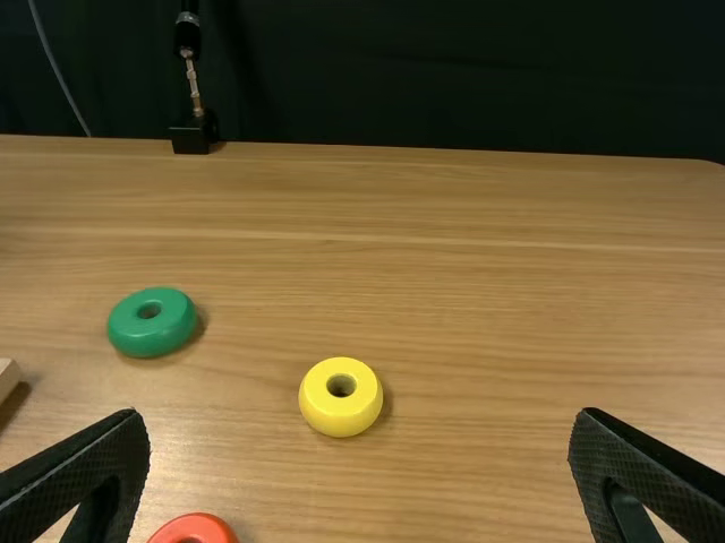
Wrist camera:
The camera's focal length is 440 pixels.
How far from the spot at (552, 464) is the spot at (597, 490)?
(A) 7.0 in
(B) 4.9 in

(A) 7.0 in

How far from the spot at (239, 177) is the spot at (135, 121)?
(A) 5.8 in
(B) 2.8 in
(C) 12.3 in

(C) 12.3 in

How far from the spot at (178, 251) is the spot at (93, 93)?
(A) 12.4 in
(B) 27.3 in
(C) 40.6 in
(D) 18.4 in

(D) 18.4 in

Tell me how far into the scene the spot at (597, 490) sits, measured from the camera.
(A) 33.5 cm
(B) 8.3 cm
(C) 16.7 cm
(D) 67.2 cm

(B) 8.3 cm

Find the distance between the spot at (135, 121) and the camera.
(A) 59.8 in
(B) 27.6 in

(B) 27.6 in

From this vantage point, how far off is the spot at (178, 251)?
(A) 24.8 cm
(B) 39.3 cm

(B) 39.3 cm

